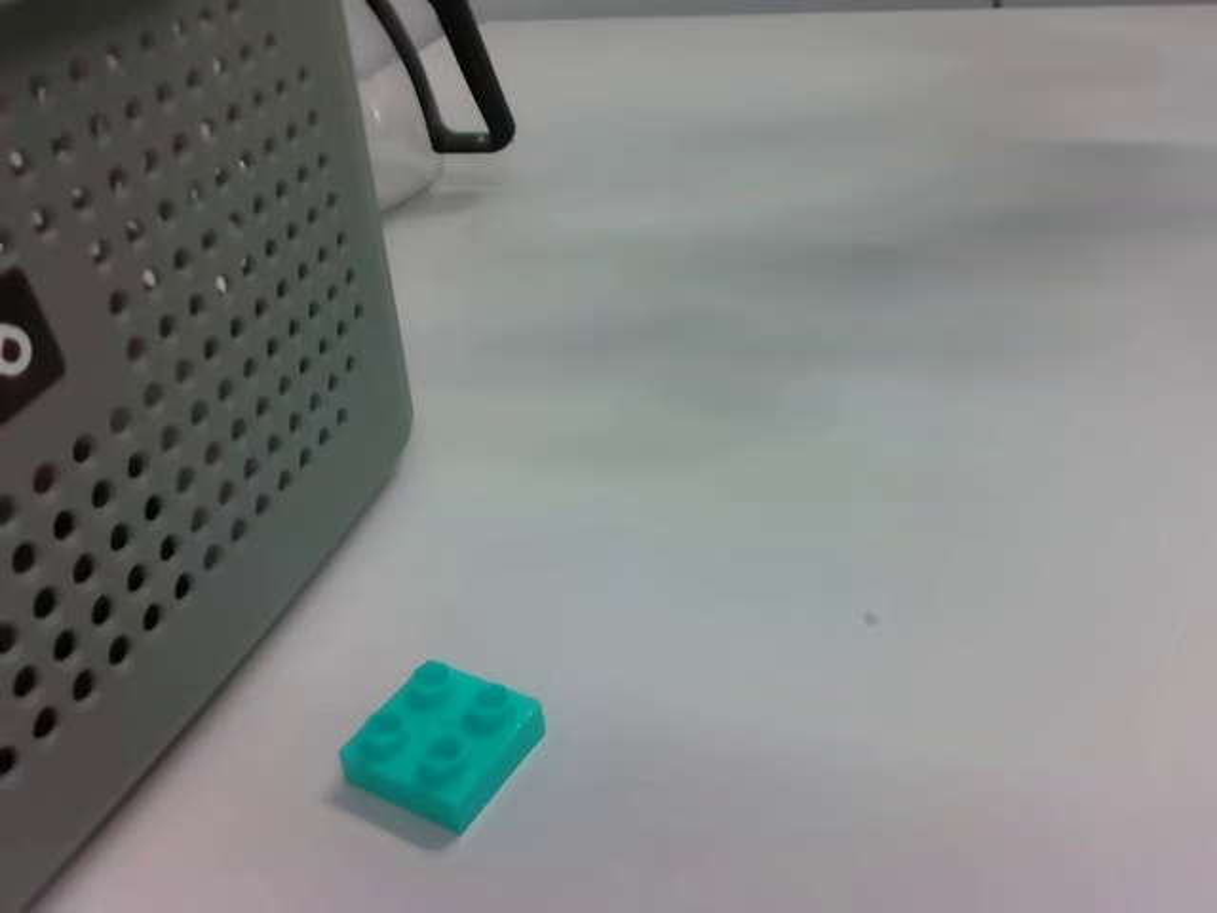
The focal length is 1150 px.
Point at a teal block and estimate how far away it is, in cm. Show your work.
Pixel: (449, 737)
Edges: (393, 802), (491, 683)
Span in pixels = √((491 − 393)² + (802 − 683)²) = 154 px
Real span ≈ 3.2 cm
Depth = focal length × real span ÷ span in pixels = 1150 × 3.2 ÷ 154 = 23.9 cm
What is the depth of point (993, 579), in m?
0.286
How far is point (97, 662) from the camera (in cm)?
22.5
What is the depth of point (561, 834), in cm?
23.3
